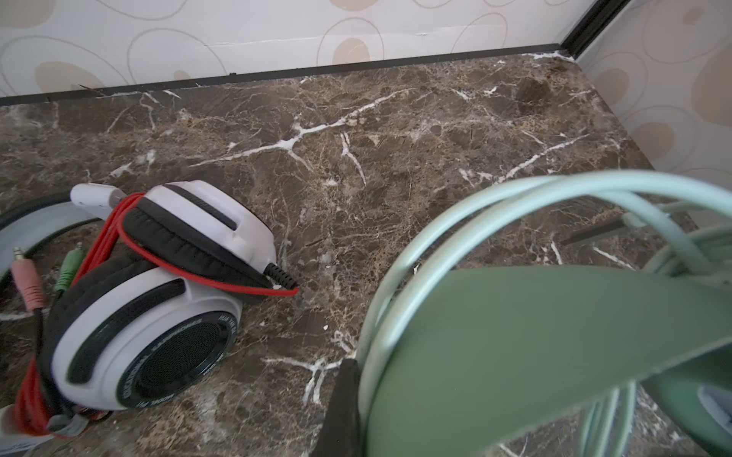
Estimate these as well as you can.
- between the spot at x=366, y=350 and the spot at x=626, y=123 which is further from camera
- The spot at x=626, y=123
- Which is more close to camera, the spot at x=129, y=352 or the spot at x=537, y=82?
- The spot at x=129, y=352
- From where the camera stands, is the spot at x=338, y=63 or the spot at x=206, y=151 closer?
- The spot at x=206, y=151
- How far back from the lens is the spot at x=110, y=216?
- ~17.9 cm
